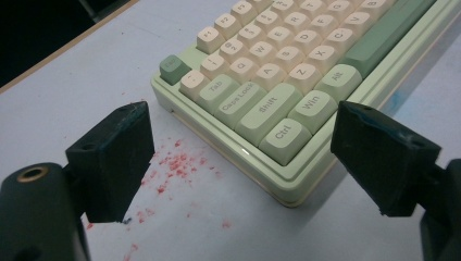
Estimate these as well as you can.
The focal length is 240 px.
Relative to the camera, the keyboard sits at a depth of 6 inches.
